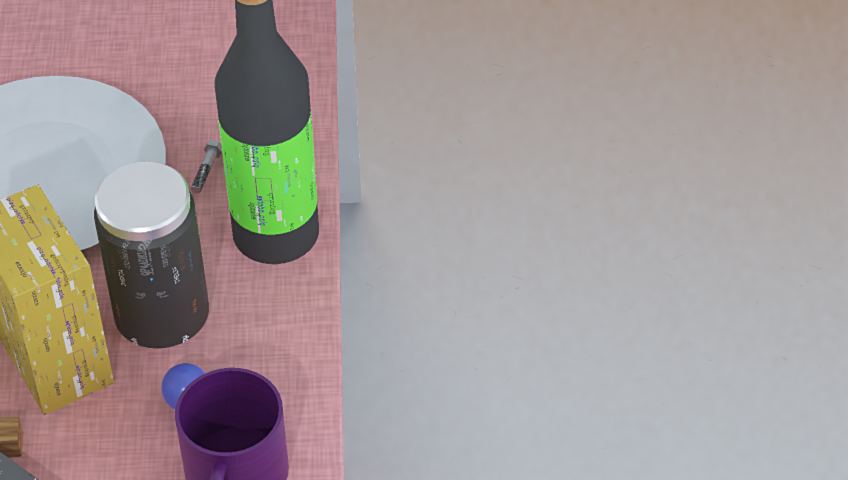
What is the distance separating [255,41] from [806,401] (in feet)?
4.020

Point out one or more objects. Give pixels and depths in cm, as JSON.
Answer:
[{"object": "bolt", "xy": [206, 164], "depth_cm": 181.4}]

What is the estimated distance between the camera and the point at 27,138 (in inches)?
72.73

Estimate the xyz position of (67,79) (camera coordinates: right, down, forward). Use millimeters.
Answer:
(-330, -149, 1880)

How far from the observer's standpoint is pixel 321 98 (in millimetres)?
1883

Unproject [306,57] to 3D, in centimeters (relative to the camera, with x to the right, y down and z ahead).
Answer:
(-11.1, -17.2, 191.8)

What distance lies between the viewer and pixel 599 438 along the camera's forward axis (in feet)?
8.342

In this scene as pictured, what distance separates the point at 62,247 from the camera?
1.566 meters

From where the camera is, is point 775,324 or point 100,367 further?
point 775,324

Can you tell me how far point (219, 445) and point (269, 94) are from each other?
0.284 metres

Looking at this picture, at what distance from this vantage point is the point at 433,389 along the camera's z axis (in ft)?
8.507

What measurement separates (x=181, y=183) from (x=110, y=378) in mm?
180

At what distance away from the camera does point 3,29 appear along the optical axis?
1.945 m

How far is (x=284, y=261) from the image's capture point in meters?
1.754

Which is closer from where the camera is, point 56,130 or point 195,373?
point 195,373

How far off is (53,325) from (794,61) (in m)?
1.650

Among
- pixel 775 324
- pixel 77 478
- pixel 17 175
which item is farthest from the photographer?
pixel 775 324

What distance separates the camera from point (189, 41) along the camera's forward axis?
1.933 metres
